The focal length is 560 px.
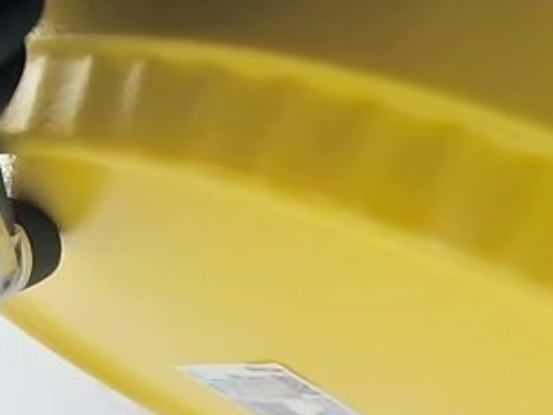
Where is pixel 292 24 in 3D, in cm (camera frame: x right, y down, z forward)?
(0.2, -2.3, 6.9)

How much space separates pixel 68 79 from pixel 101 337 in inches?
4.35

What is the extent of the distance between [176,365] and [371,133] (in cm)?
11.9

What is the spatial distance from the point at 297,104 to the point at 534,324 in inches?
1.93

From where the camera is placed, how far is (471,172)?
67mm

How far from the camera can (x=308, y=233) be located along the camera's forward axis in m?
0.08

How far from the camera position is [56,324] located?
6.59 inches

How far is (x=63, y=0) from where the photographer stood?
0.08m

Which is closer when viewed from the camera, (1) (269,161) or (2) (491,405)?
(1) (269,161)

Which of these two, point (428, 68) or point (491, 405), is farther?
point (491, 405)

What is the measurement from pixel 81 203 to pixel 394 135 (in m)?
0.06

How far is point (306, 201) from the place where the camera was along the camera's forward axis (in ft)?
0.22

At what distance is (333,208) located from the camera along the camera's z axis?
0.07 metres

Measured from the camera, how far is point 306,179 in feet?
0.22

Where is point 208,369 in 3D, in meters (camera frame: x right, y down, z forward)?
(-0.019, 0.045, 0.157)

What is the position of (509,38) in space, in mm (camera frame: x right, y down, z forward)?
(25, -19, 68)

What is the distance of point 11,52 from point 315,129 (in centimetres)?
3.7

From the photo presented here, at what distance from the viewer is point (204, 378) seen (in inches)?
6.49

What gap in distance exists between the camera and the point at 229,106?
0.07 meters

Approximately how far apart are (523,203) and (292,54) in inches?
1.19

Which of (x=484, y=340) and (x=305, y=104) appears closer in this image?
(x=305, y=104)
